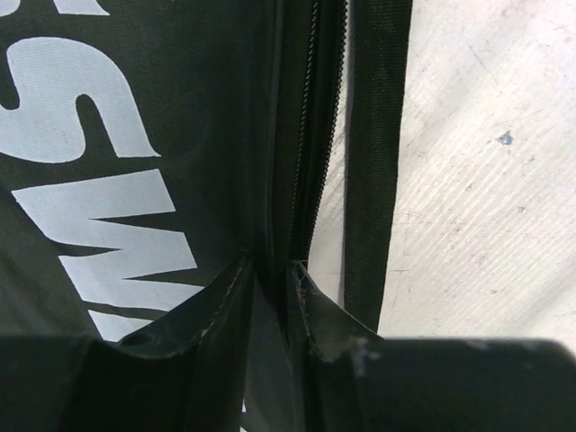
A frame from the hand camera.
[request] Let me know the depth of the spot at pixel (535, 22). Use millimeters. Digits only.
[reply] 120
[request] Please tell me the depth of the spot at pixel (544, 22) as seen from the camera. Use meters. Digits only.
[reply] 0.120
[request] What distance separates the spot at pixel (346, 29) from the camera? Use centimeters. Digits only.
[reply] 11.6
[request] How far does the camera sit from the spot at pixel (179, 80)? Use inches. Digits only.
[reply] 4.7
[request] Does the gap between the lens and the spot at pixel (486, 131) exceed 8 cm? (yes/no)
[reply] yes
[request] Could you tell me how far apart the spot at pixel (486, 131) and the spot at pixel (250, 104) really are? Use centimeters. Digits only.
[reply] 8.1
